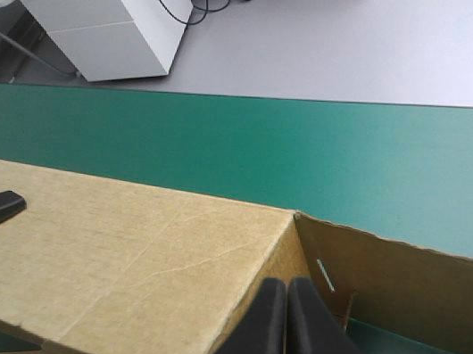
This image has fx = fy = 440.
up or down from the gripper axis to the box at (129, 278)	Down.
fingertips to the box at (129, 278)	103 mm.
